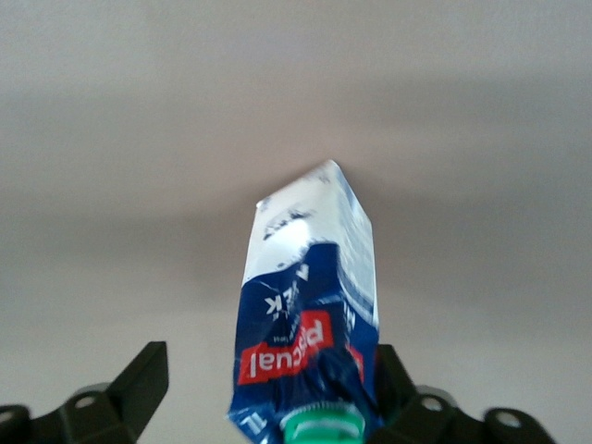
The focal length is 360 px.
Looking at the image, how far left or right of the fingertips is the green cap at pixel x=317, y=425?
0.018 m to the right
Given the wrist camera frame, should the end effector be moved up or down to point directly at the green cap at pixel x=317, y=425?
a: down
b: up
a
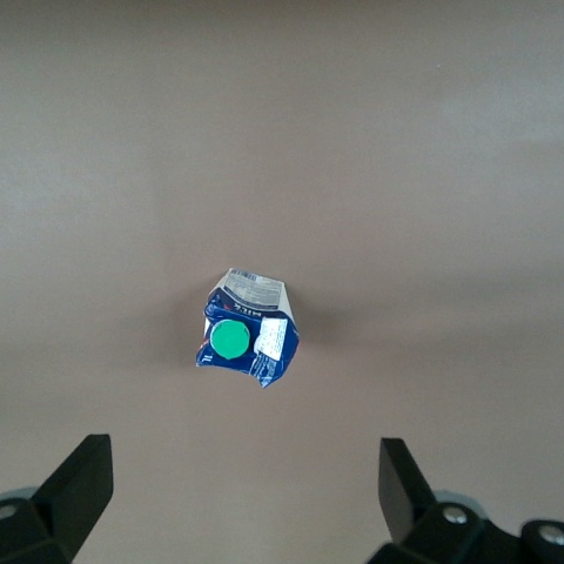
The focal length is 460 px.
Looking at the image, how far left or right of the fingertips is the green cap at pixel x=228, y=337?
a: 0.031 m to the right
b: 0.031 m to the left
b
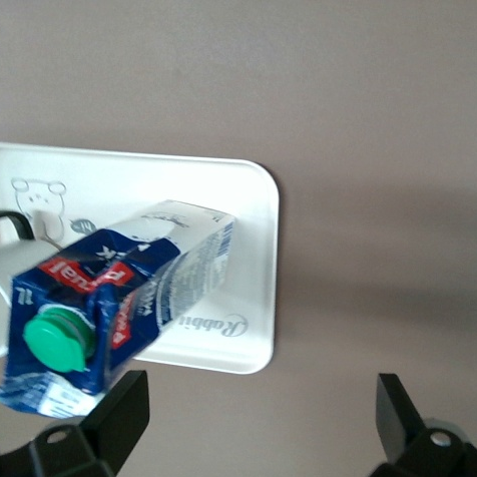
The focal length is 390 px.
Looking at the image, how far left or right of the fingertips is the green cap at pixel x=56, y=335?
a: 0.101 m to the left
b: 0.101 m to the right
a
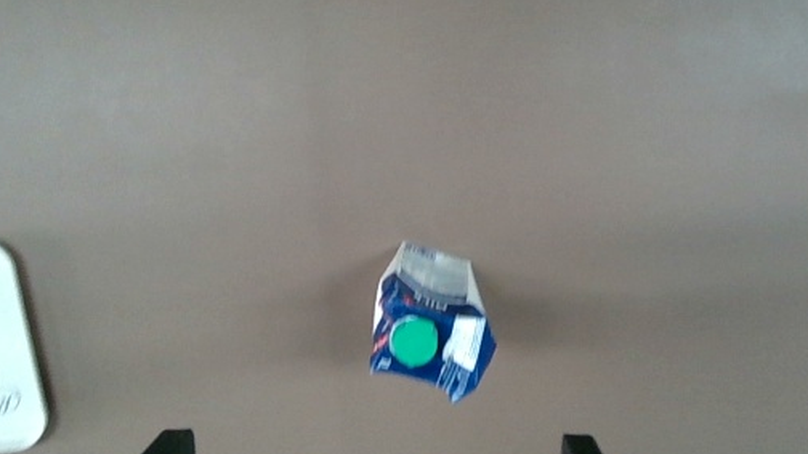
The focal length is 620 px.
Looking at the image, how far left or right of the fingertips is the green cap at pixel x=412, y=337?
0.004 m to the right
